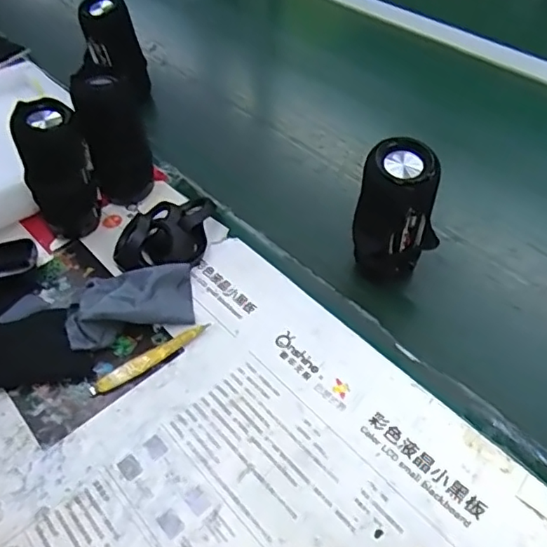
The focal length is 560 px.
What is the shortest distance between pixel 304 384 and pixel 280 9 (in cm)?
100.1

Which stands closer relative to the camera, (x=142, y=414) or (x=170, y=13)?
(x=142, y=414)

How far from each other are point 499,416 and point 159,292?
1.061 ft

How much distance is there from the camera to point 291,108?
1228mm

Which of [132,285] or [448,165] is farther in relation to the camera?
[448,165]

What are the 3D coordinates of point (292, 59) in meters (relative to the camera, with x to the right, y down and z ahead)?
(0.041, -0.470, 1.229)

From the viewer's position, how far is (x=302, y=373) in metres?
0.50

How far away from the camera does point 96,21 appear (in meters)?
0.73

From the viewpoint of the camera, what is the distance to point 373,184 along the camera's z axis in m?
0.49

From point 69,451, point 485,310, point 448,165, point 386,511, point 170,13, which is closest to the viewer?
point 386,511

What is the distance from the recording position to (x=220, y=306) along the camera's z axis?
1.823 feet

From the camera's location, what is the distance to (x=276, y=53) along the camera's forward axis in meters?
1.24

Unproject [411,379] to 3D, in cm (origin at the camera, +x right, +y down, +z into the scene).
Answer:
(12.1, 9.2, 48.9)

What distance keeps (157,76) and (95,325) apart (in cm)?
52.0

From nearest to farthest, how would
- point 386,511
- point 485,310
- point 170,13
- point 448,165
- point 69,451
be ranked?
1. point 386,511
2. point 69,451
3. point 485,310
4. point 448,165
5. point 170,13

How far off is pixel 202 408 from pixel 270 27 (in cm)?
100.4

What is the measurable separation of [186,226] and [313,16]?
2.656 feet

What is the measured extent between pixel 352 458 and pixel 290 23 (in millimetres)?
1049

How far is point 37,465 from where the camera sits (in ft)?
1.53

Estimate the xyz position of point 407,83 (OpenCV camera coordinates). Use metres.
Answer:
(0.250, -0.353, 1.039)

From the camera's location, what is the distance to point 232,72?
1267mm

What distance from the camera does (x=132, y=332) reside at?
54.0cm
